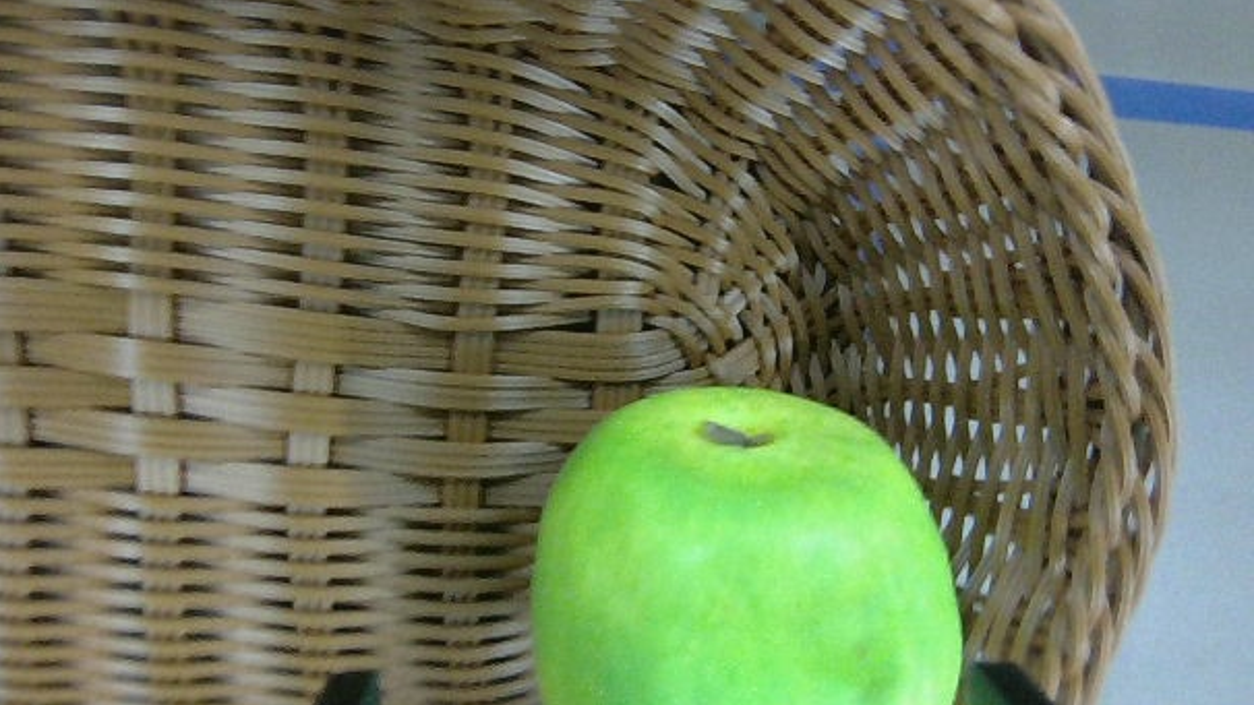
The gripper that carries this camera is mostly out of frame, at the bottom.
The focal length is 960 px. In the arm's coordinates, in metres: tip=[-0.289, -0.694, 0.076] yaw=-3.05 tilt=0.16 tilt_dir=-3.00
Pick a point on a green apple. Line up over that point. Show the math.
Green apple: pixel (745, 612)
Where the gripper would land: (665, 687)
Error right in the picture ≈ 0.013 m
Error up in the picture ≈ 0.013 m
Picture right, in the arm's axes = (cos(yaw), sin(yaw)) = (cos(-3.05), sin(-3.05)) = (-0.996, -0.091)
Picture up, in the arm's axes = (-sin(yaw), cos(yaw)) = (0.091, -0.996)
Move = error right × picture right + error up × picture up = 0.013 × (-0.996, -0.091) + 0.013 × (0.091, -0.996) = (-0.012, -0.014) m
New position = tip + move = (-0.289, -0.694) + (-0.012, -0.014) = (-0.301, -0.708) m
Distance to move = √((-0.012)² + (-0.014)²) = 0.018 m
Lined up before moving (within 0.02 m)? 0.018 < 0.02, so yes
